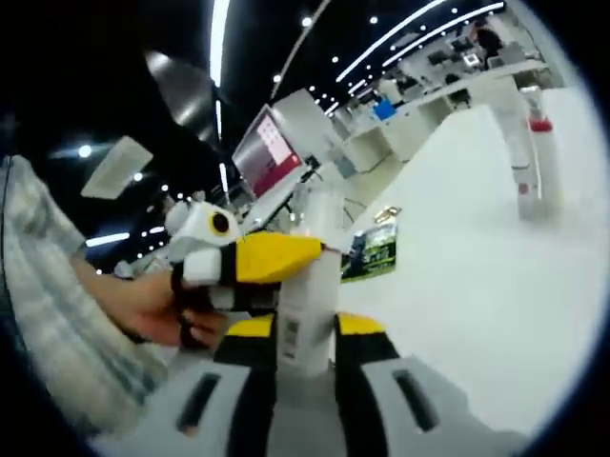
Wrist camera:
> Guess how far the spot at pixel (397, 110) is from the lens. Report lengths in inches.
97.4 inches
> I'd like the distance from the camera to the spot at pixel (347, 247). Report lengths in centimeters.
45.8 centimeters
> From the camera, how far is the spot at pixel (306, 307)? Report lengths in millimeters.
95 millimeters
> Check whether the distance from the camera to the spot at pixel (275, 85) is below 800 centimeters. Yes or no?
yes
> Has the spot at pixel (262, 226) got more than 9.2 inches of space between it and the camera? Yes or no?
yes
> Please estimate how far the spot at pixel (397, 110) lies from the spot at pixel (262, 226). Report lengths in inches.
122.9 inches
